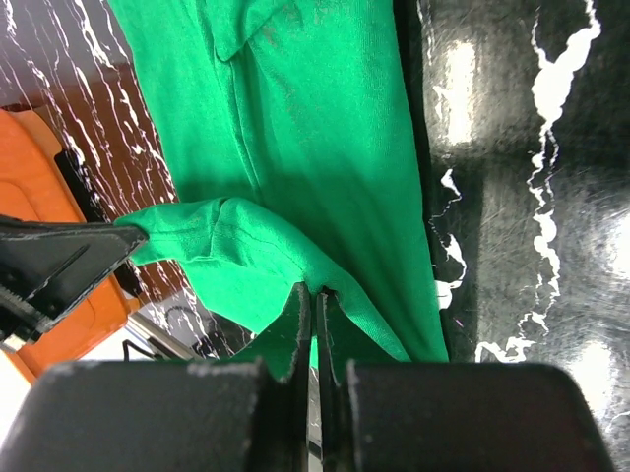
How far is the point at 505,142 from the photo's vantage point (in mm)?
139

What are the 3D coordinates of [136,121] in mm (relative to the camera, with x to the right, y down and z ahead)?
(-149, -97, 312)

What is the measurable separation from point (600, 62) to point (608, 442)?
16.5 cm

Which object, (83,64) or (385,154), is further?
(83,64)

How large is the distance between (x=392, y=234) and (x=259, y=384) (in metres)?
0.153

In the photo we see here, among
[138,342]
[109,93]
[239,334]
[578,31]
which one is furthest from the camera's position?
[138,342]

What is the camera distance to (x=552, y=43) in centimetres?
11.6

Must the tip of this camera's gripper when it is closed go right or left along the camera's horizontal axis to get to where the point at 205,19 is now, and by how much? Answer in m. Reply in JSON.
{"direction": "left", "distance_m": 0.055}

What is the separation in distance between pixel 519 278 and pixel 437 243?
0.038 metres

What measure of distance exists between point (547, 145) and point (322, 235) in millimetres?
115

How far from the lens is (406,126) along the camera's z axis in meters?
0.156

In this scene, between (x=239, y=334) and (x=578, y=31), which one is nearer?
(x=578, y=31)

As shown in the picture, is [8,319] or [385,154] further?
[8,319]

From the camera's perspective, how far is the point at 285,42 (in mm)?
170

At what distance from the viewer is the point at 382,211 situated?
18.0cm

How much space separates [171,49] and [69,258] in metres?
0.149

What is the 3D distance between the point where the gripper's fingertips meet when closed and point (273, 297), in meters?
0.112

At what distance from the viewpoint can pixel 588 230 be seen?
0.446 feet

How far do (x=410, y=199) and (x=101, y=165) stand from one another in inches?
14.68

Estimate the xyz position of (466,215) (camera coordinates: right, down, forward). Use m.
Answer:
(0.063, -0.010, 0.164)

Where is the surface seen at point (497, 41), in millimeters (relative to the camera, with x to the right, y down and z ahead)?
(59, -65, 125)

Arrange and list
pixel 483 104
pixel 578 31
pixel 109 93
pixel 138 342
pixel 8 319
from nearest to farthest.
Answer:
pixel 578 31, pixel 483 104, pixel 8 319, pixel 109 93, pixel 138 342

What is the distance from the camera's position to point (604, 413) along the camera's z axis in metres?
0.168

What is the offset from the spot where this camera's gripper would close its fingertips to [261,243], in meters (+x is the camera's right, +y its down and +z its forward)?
(-0.029, -0.018, 0.056)

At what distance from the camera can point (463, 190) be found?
160mm

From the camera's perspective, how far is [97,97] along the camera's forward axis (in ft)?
1.107

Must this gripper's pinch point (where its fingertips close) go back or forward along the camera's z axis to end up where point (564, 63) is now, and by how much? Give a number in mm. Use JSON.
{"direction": "back", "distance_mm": 32}
